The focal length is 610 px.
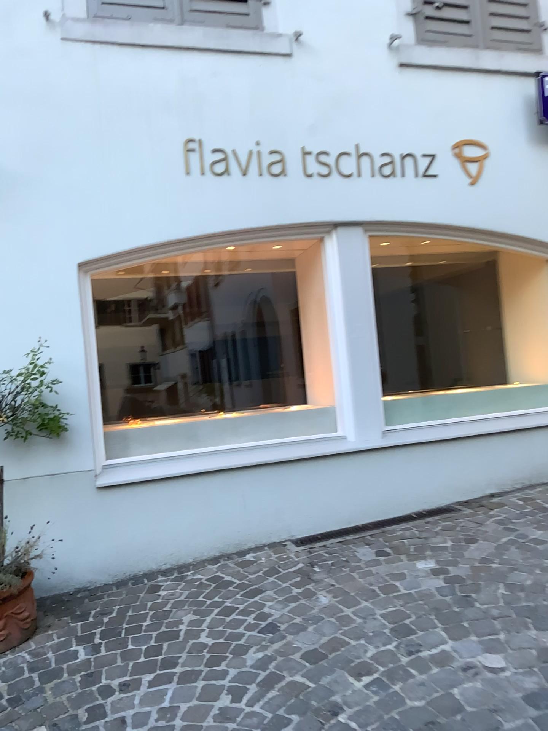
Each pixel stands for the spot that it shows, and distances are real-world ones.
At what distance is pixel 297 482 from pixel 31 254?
1.94 meters

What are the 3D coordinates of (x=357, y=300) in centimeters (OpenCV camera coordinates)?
(53, -36, 381)

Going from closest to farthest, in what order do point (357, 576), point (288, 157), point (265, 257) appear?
point (357, 576) → point (288, 157) → point (265, 257)

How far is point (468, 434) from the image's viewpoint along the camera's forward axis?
391 cm

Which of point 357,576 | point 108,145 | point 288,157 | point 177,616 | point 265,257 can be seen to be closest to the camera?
point 177,616

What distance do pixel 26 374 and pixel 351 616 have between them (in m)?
1.85

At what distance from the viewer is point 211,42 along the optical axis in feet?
11.6

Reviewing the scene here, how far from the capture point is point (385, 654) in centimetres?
226

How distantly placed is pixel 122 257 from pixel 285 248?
3.52ft

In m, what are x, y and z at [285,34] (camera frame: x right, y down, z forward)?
(0.08, -1.96, 3.70)

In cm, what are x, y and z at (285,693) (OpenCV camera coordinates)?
(4, 117, 212)

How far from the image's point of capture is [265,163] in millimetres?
3607

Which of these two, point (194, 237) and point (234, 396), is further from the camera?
point (234, 396)

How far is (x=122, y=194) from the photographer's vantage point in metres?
3.35

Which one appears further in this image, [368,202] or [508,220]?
[508,220]

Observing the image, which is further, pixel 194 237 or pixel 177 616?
pixel 194 237

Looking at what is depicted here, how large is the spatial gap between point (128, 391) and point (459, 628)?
6.95ft

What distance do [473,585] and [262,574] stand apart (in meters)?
1.05

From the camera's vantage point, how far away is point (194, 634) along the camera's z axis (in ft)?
8.52

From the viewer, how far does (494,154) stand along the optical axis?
4129 mm

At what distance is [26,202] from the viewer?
3209mm

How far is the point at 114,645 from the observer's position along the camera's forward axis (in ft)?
8.46

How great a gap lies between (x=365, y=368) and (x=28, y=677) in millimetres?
2390
